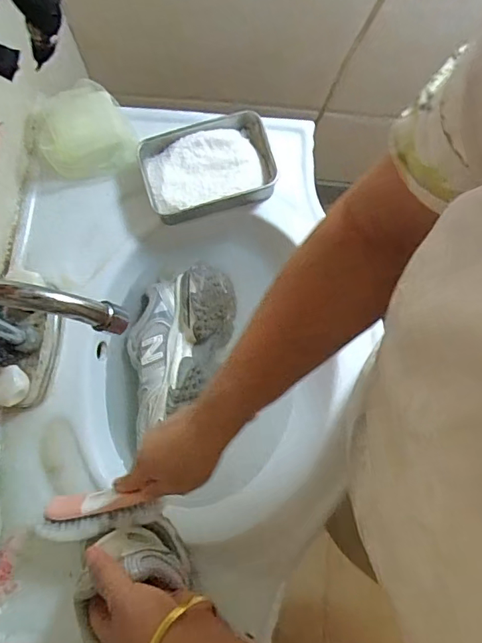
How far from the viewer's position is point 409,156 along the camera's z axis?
0.828 ft

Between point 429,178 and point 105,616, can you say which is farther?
point 105,616

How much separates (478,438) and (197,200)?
0.421m

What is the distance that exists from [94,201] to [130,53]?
296 millimetres

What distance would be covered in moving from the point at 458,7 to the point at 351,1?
130 mm

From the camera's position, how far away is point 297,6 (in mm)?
619

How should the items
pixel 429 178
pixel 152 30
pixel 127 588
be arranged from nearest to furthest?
pixel 429 178
pixel 127 588
pixel 152 30

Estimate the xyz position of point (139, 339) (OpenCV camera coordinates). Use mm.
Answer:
(-118, 21, 561)

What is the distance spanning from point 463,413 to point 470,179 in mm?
106

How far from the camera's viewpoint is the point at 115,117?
0.564 meters

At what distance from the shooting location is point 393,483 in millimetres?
240

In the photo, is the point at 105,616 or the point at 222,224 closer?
the point at 105,616

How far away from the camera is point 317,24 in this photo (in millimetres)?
648

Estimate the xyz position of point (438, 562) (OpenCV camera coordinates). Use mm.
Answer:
(79, 96, 194)

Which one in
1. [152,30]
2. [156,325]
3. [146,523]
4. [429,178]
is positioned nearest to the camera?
[429,178]

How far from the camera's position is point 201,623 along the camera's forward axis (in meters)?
0.348

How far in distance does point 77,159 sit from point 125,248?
0.365 feet

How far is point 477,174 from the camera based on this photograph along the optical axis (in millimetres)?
213

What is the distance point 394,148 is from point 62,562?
18.81 inches

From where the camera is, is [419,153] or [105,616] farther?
[105,616]

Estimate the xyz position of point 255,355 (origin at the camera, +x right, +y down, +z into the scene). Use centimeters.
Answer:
(1.1, 2.5, 35.7)

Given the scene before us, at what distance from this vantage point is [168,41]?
0.703 metres

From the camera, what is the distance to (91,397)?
1.794ft
